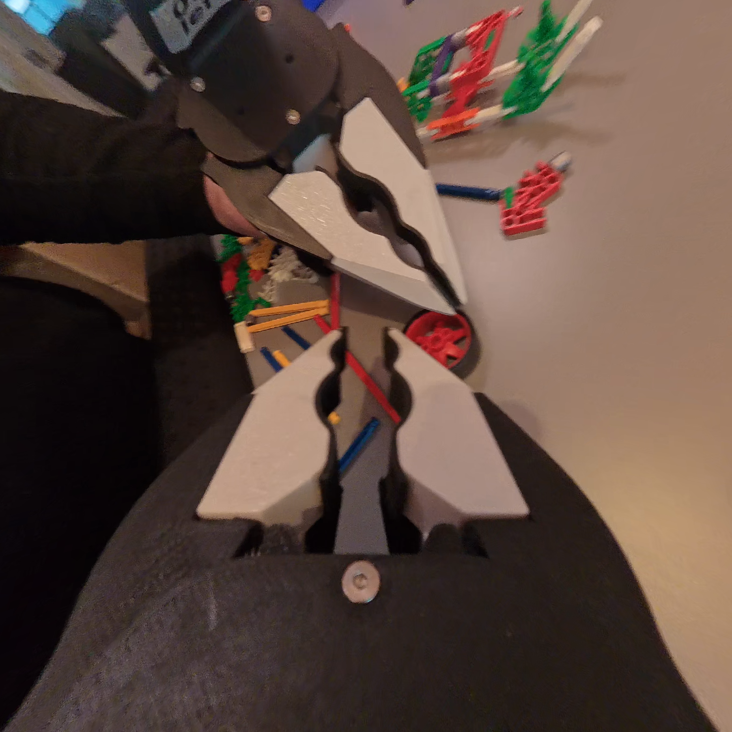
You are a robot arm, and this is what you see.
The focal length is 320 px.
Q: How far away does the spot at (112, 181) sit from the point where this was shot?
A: Approximately 9.5 inches.
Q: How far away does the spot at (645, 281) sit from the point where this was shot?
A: Approximately 6.0 inches.
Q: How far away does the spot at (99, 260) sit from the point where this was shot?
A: Approximately 26.7 inches.
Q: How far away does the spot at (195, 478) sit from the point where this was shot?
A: Approximately 2.7 inches.
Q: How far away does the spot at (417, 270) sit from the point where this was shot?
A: Approximately 5.8 inches.
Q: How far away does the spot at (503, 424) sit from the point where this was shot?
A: Approximately 3.3 inches.
